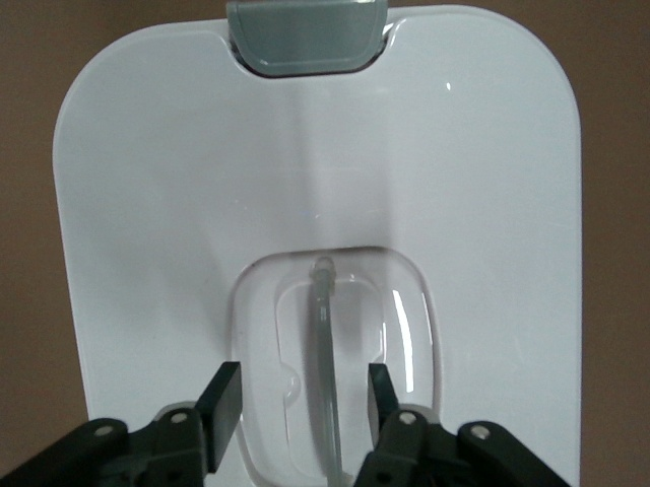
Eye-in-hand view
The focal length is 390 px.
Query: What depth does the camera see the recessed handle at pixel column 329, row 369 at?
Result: Around 18.3cm
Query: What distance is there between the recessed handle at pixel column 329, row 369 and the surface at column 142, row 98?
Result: Around 14.3cm
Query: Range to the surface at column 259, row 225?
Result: Around 17.1cm
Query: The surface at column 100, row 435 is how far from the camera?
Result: Around 10.5cm
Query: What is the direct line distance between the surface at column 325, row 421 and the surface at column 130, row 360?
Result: Around 9.5cm
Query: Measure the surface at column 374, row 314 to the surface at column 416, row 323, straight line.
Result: Around 2.0cm
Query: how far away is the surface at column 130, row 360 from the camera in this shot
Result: Around 17.9cm
